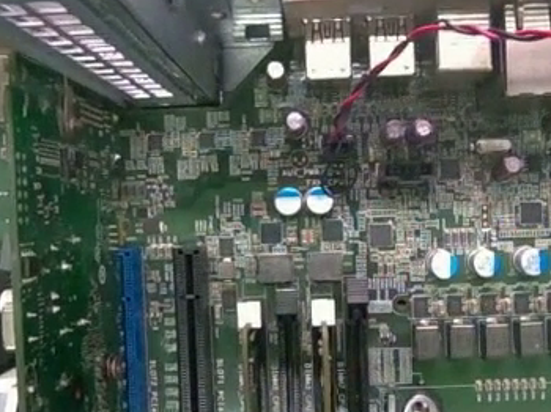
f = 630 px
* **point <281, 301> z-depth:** 17.4 centimetres
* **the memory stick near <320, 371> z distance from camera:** 18.4 centimetres
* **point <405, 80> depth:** 17.9 centimetres
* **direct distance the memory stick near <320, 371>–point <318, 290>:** 2.4 centimetres
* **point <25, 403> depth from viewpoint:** 12.4 centimetres
